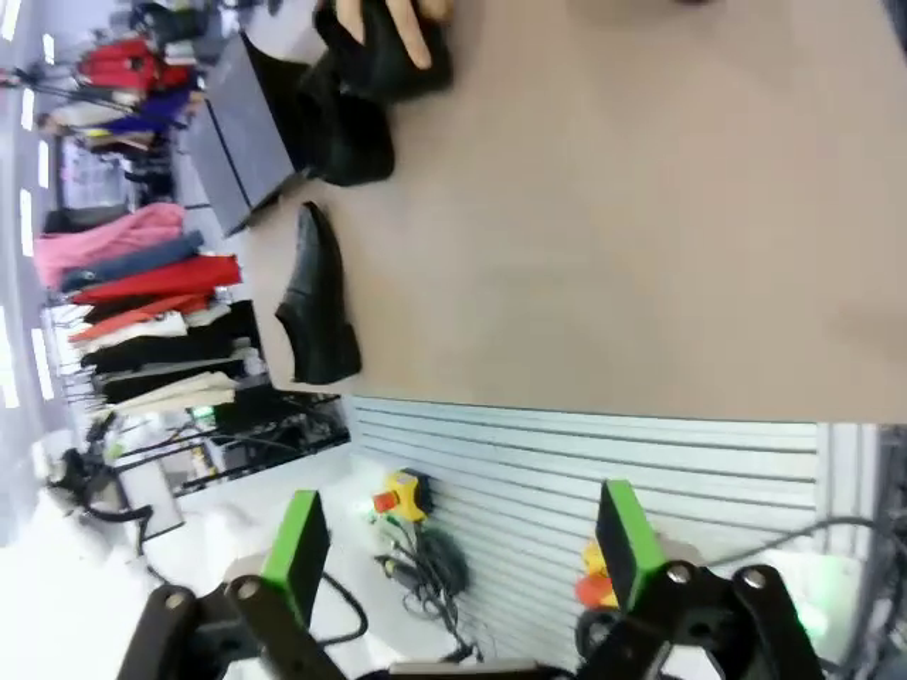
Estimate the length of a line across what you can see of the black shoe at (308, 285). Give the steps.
Real span ~ 22.8 cm
Endpoints: (298, 233), (327, 382)
Span in the image = sqrt((327 - 298)**2 + (382 - 233)**2) = 152 px
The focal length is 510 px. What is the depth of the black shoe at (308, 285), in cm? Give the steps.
Distance from the camera = focal length * real span / span in the image = 510 * 22.8 / 152 = 76.5 cm
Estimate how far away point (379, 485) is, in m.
1.05
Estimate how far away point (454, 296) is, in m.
0.55
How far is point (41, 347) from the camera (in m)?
3.05
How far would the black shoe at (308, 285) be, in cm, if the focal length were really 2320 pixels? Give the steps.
Distance from the camera = focal length * real span / span in the image = 2320 * 22.8 / 152 = 348.0 cm
